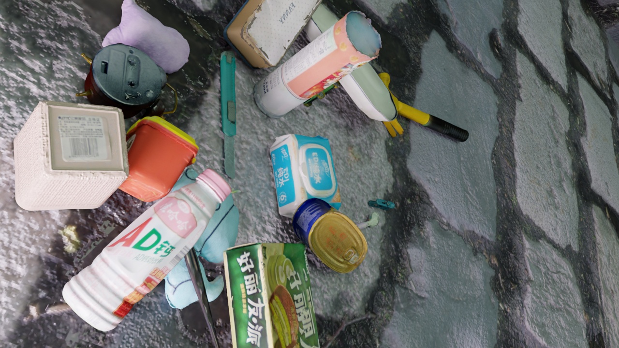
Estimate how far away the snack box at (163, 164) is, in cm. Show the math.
Opposite edges: (173, 125), (130, 195)
Physical span across the view ≈ 9.9 cm
Span in pixels = √((173 - 130)² + (195 - 125)²) = 82 px
Focal length ≈ 440 px
Depth = focal length · physical span / span in pixels = 440 · 9.9 / 82 = 53.1 cm
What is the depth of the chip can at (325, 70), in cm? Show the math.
Opposite edges: (260, 109), (373, 26)
Physical span across the view ≈ 20.7 cm
Span in pixels = √((373 - 260)² + (109 - 26)²) = 140 px
Depth = focal length · physical span / span in pixels = 440 · 20.7 / 140 = 65.1 cm
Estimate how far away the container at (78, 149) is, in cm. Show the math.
Opposite edges: (13, 154), (127, 154)
Physical span across the view ≈ 11.8 cm
Span in pixels = 127 - 13 = 114 px
Depth = focal length · physical span / span in pixels = 440 · 11.8 / 114 = 45.5 cm
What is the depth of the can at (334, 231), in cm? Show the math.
Opposite edges: (300, 205), (360, 264)
Physical span across the view ≈ 12.6 cm
Span in pixels = √((360 - 300)² + (264 - 205)²) = 84 px
Depth = focal length · physical span / span in pixels = 440 · 12.6 / 84 = 66.0 cm
